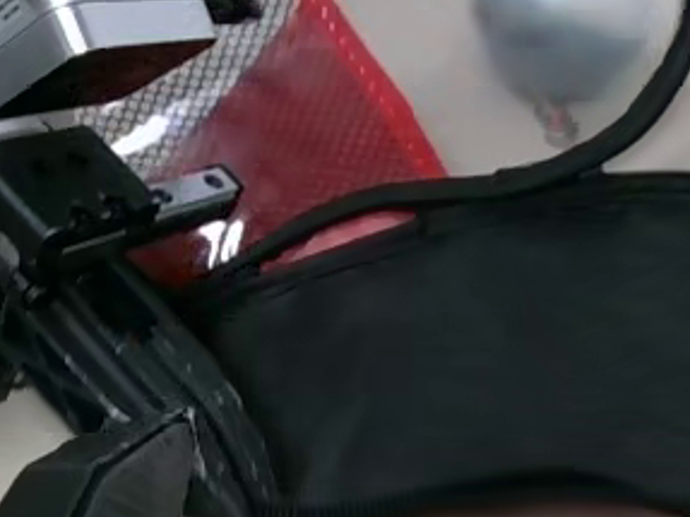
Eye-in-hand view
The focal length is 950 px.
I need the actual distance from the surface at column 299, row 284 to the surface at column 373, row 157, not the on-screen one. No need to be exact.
Roughly 5 centimeters
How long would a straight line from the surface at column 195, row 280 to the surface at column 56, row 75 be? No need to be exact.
Roughly 10 centimeters
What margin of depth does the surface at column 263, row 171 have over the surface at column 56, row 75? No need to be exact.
Roughly 12 centimeters
